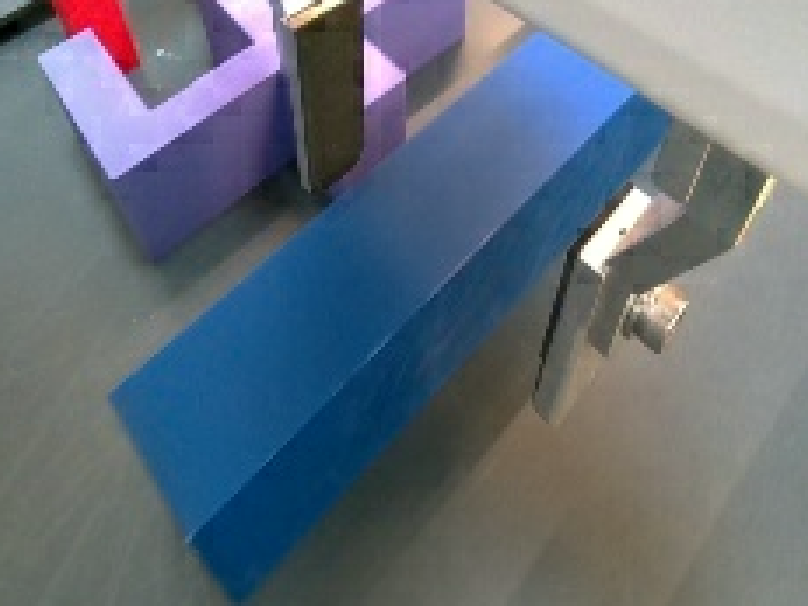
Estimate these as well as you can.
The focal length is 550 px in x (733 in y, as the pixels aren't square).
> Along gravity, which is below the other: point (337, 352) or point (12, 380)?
point (12, 380)
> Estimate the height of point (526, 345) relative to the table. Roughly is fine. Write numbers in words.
zero centimetres
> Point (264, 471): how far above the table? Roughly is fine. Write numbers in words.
three centimetres
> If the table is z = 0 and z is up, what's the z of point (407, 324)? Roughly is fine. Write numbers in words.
four centimetres
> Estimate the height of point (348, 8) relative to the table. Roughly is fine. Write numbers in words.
six centimetres
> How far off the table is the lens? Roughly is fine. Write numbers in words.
fourteen centimetres
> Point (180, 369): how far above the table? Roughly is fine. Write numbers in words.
four centimetres
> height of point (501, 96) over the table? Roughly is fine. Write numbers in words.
four centimetres
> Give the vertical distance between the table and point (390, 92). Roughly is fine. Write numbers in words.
three centimetres
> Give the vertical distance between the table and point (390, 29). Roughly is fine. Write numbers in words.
two centimetres
